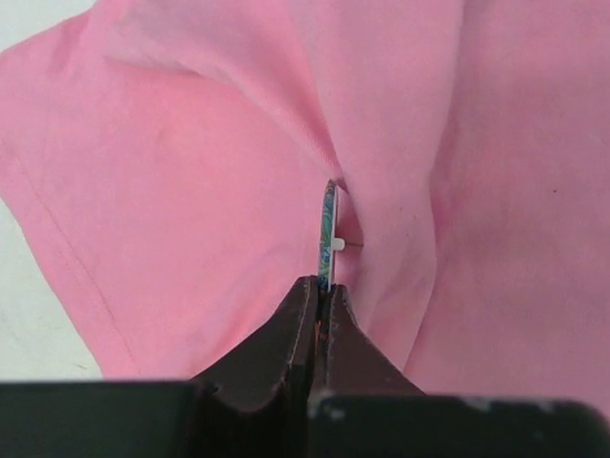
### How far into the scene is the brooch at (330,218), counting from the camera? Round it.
0.15 m

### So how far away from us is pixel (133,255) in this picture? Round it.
0.24 m

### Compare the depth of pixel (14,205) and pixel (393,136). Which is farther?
pixel (14,205)

